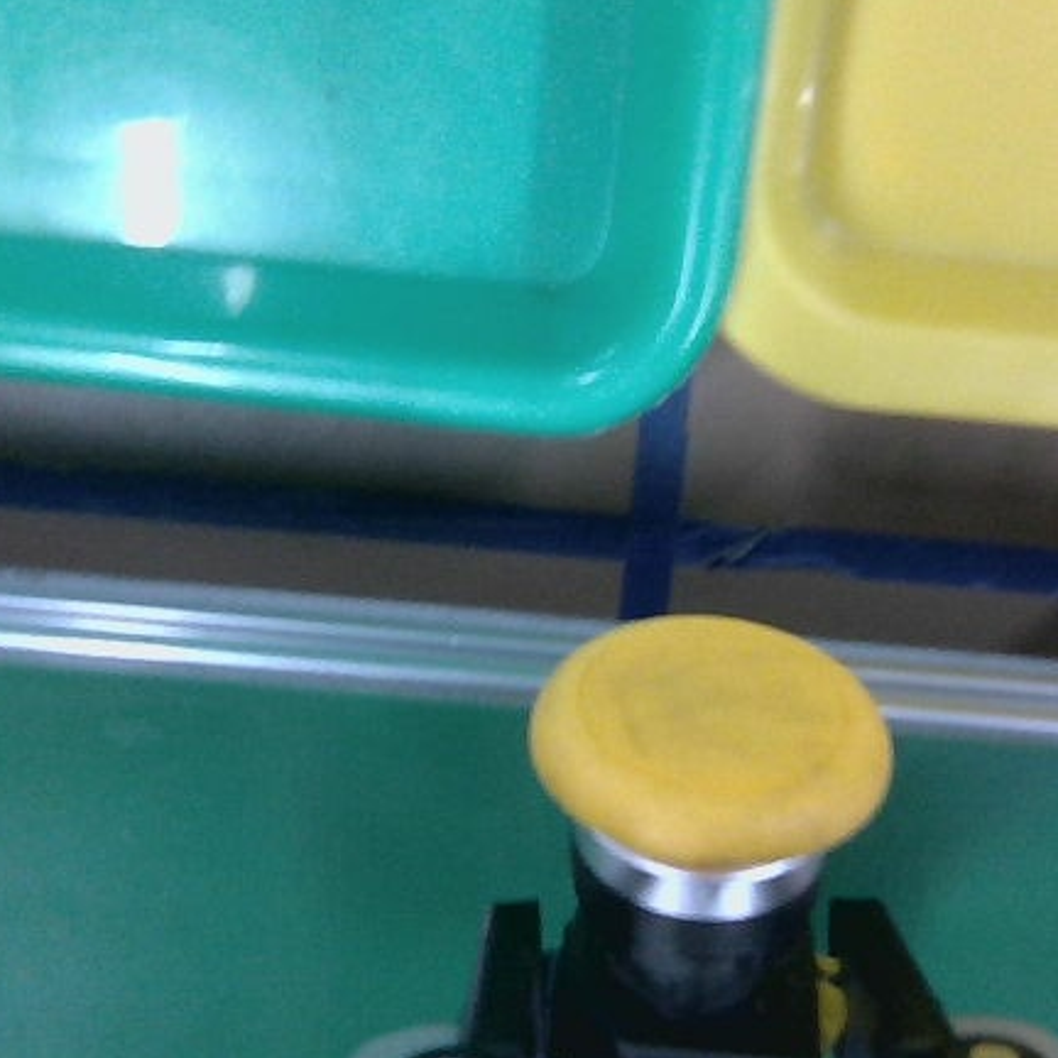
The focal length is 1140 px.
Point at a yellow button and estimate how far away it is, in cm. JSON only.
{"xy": [711, 743], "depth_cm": 12.8}
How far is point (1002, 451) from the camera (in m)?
0.241
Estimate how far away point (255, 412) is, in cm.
23.0
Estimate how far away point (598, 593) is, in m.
0.241
